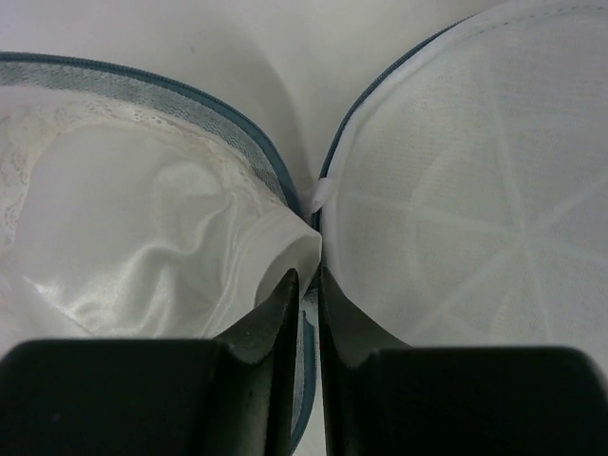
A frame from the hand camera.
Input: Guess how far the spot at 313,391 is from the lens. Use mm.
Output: 165 mm.
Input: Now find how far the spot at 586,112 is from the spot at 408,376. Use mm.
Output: 144 mm.
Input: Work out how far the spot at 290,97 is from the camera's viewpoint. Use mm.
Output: 163 mm.
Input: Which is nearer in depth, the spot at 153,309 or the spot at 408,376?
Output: The spot at 408,376.
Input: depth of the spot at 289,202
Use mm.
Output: 149 mm.
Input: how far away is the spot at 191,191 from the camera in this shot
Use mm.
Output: 147 mm.
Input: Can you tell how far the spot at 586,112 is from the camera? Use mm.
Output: 131 mm.
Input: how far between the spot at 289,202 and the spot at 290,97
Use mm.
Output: 49 mm.
